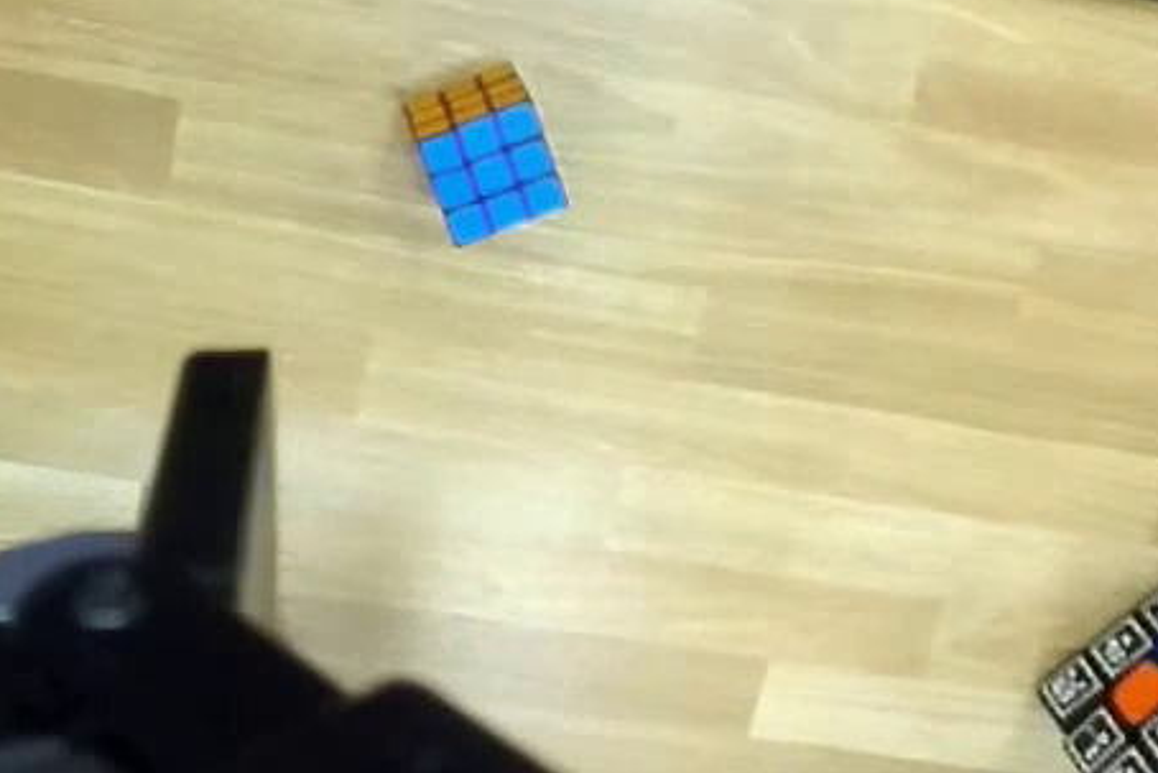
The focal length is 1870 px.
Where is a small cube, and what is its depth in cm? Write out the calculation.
Pixel: (480, 141)
Edge pixels: (458, 81), (511, 227)
Apparent size = √((511 − 458)² + (227 − 81)²) = 155 px
True size ≈ 3.9 cm
Depth = focal length × true size / apparent size = 1870 × 3.9 / 155 = 47.1 cm
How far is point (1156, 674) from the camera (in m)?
0.509
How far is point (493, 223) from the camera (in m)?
0.472
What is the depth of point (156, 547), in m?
0.124
